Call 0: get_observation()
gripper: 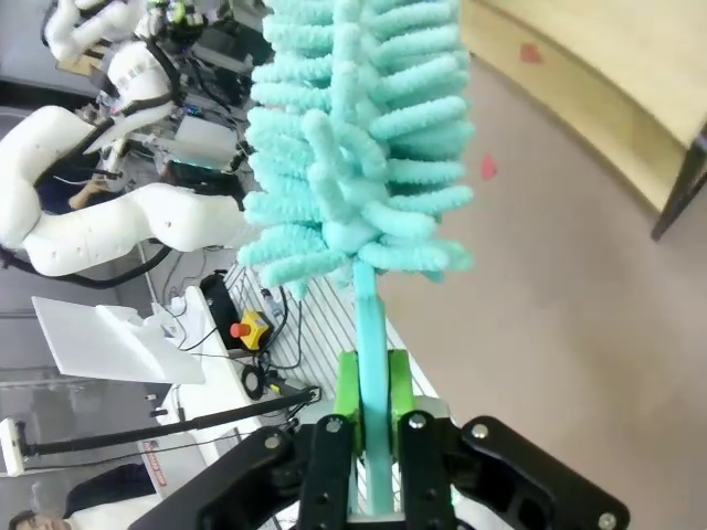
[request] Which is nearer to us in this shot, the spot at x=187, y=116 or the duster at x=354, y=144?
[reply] duster at x=354, y=144
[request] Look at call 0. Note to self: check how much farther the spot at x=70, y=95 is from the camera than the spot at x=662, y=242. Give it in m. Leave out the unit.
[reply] 3.45
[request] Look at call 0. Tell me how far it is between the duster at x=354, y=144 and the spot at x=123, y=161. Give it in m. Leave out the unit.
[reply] 2.47
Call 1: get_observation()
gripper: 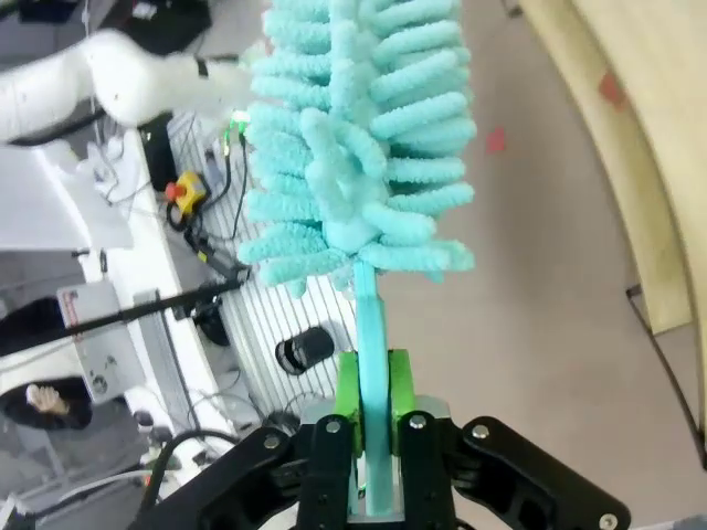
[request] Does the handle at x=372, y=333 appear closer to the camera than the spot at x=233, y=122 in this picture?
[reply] Yes.
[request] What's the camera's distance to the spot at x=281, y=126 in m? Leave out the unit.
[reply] 0.12
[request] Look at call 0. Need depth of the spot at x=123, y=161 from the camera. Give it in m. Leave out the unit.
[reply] 2.04
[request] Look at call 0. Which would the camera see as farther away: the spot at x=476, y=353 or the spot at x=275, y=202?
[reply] spot at x=476, y=353
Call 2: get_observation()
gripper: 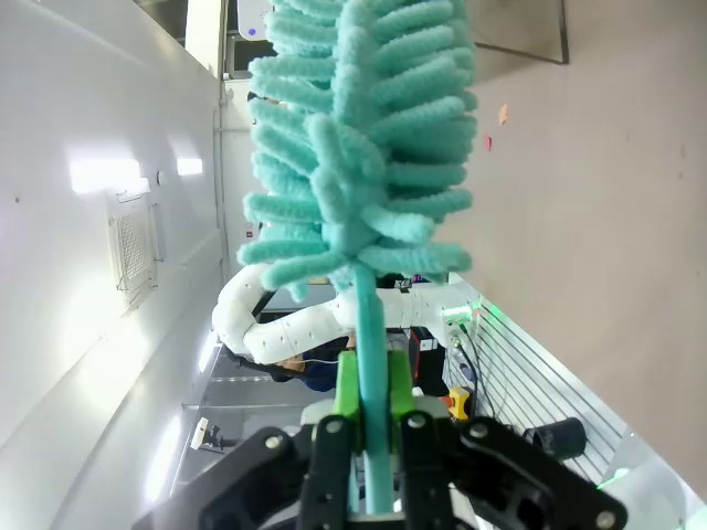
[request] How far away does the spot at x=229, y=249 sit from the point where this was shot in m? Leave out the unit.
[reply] 6.36
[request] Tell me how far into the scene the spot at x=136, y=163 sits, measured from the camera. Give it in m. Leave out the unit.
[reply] 2.95
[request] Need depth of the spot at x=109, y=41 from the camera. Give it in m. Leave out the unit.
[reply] 2.21
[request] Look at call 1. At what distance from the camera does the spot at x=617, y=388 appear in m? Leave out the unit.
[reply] 0.44
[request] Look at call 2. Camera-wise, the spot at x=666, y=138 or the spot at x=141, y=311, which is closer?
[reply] spot at x=666, y=138
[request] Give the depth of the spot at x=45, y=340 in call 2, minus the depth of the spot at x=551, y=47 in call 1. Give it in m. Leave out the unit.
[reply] 1.41
